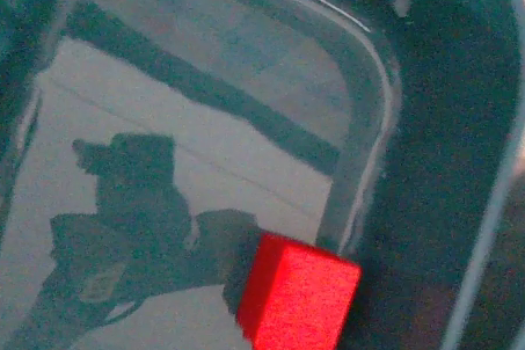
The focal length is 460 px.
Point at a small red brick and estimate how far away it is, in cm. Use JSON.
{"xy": [300, 287], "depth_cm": 16.4}
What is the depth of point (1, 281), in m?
0.16
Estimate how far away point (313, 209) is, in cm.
19.6
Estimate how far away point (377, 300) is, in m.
0.18
